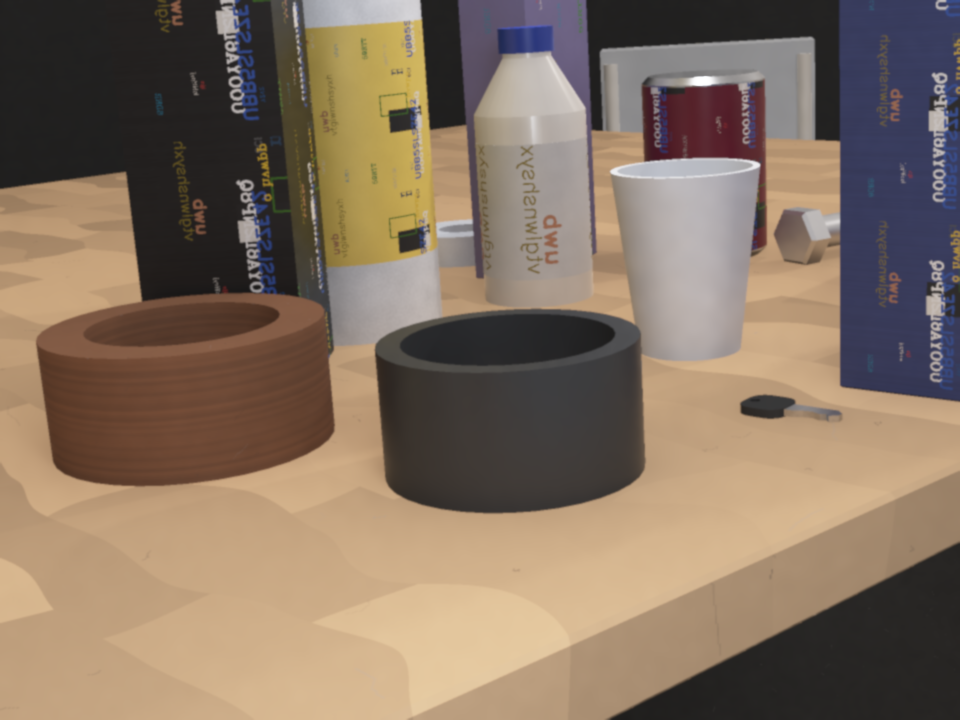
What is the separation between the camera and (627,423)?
0.489 meters

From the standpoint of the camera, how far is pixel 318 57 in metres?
0.685

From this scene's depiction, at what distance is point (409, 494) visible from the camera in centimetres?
49.2

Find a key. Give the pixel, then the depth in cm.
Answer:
(784, 409), 55.8 cm

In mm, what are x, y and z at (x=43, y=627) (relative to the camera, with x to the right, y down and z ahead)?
(-124, 76, 409)

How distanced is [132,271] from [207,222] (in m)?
0.367

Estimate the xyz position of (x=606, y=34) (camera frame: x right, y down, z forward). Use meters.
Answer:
(0.365, -0.940, 4.171)

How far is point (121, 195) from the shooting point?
1379 mm

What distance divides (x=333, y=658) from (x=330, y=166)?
1.196ft

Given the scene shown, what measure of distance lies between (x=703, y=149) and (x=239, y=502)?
1.459 ft

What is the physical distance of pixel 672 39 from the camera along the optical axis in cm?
432.4

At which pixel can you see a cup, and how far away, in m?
[687,252], 0.631 m

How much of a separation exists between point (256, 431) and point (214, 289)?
0.379 ft

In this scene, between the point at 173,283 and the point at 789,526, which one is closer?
the point at 789,526

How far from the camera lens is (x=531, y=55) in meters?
0.763

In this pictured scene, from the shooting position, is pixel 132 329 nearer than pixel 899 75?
No

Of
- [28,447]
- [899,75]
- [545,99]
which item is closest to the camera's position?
[899,75]

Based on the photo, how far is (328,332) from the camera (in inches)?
27.39

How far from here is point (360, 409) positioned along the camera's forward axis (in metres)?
0.607
